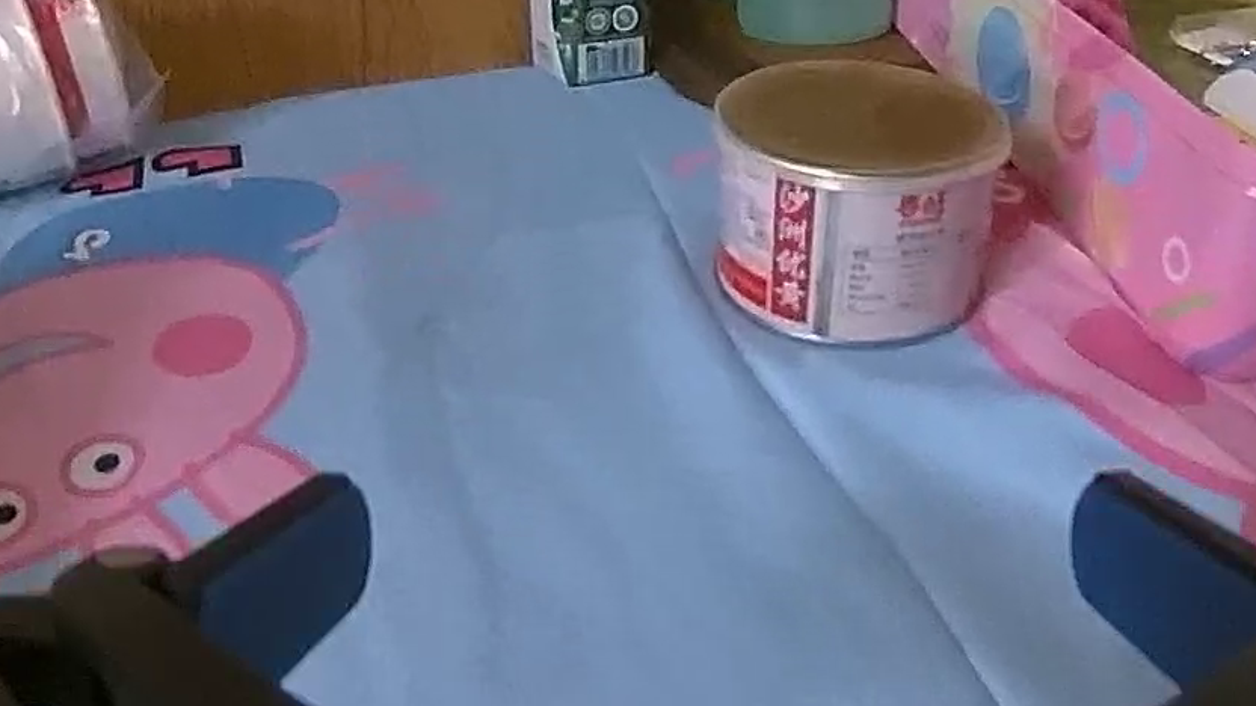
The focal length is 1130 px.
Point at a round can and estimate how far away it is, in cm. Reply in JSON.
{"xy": [859, 204], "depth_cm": 29.2}
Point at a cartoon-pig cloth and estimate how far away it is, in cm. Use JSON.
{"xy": [556, 392], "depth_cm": 29.1}
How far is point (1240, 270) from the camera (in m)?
0.29
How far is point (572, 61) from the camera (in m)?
0.50
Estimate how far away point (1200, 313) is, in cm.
30.1
